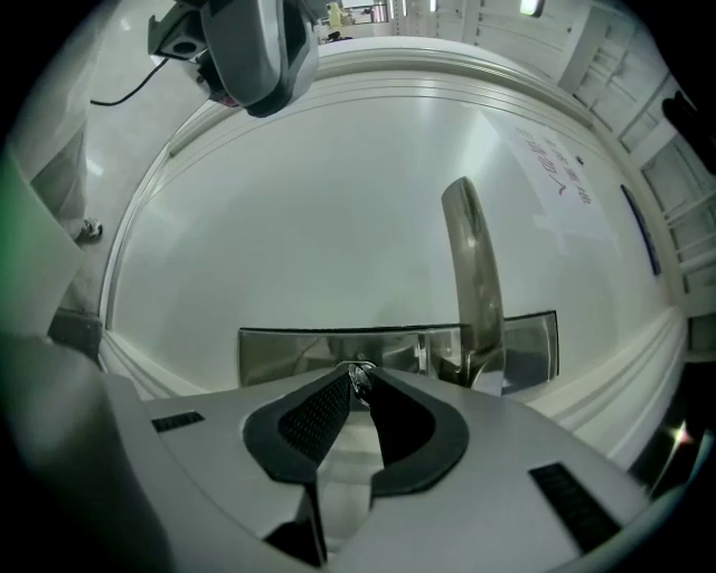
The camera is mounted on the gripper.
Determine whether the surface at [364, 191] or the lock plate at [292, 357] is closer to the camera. Pretty sure it's the lock plate at [292, 357].
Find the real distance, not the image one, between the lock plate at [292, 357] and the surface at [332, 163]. They're about 24 centimetres apart.
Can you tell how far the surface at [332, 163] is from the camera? It's 20 centimetres away.
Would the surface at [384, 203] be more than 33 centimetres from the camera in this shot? no
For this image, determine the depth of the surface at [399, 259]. About 15 centimetres from the camera.
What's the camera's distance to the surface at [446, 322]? Somewhere near 13 centimetres.
